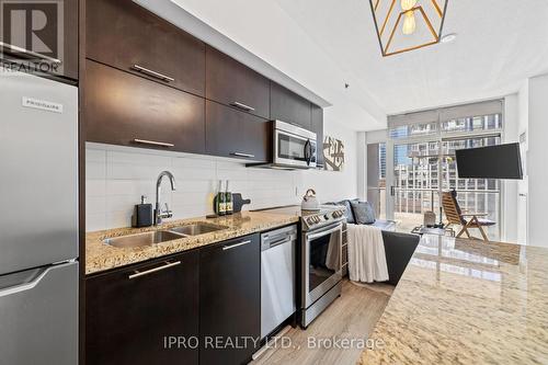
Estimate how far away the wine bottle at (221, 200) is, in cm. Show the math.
Opposite edges: (220, 179), (220, 216)
Actual size ≈ 33.3 cm
Size in pixels = 216 - 179 = 37 px
Focal length ≈ 250 px
Depth = focal length × actual size / size in pixels = 250 × 33.3 / 37 = 225.0 cm
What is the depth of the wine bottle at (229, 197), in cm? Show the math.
Opposite edges: (229, 180), (229, 214)
Actual size ≈ 32.7 cm
Size in pixels = 214 - 180 = 34 px
Depth = focal length × actual size / size in pixels = 250 × 32.7 / 34 = 240.4 cm
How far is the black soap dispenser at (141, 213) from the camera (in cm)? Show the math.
Opposite edges: (142, 195), (142, 227)
Actual size ≈ 22.1 cm
Size in pixels = 227 - 195 = 32 px
Depth = focal length × actual size / size in pixels = 250 × 22.1 / 32 = 172.7 cm
